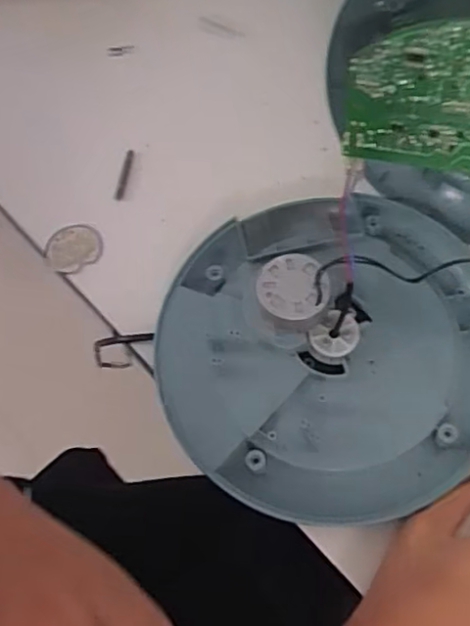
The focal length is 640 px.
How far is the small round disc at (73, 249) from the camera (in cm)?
51.1
